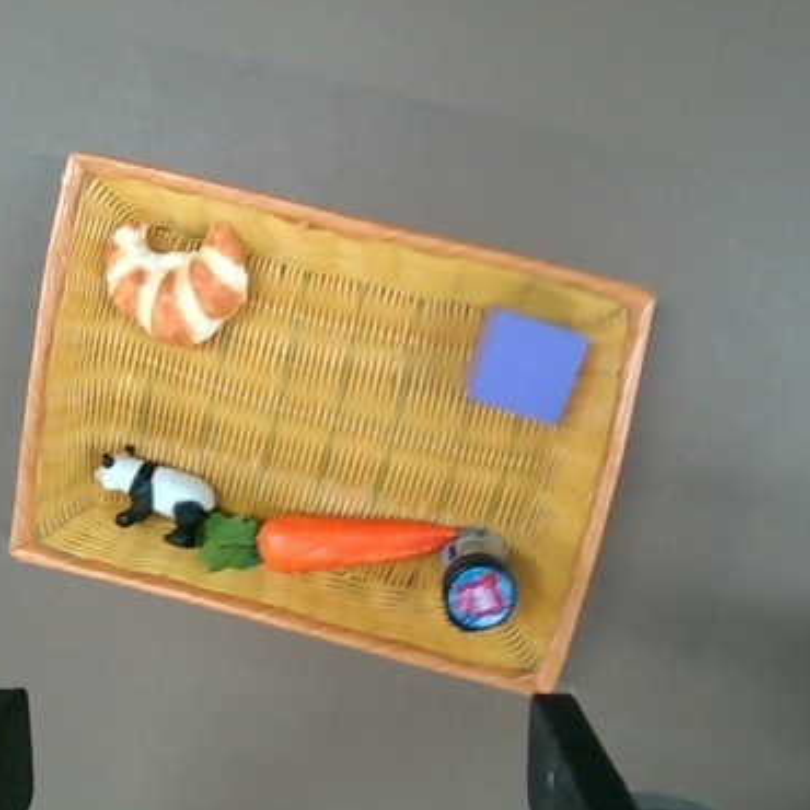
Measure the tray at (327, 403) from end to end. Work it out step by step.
True size ≈ 39.8 cm
Edge pixels: (33, 357), (612, 497)
Apparent size = sqrt((612 - 33)^2 + (497 - 357)^2) = 596 px
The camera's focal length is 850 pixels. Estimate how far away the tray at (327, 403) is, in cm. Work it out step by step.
Depth = focal length * true size / apparent size = 850 * 39.8 / 596 = 56.8 cm
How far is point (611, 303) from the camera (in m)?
0.547
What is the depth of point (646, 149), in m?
0.585
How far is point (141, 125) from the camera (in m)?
0.609
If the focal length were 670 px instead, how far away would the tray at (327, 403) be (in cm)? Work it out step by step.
Depth = focal length * true size / apparent size = 670 * 39.8 / 596 = 44.7 cm
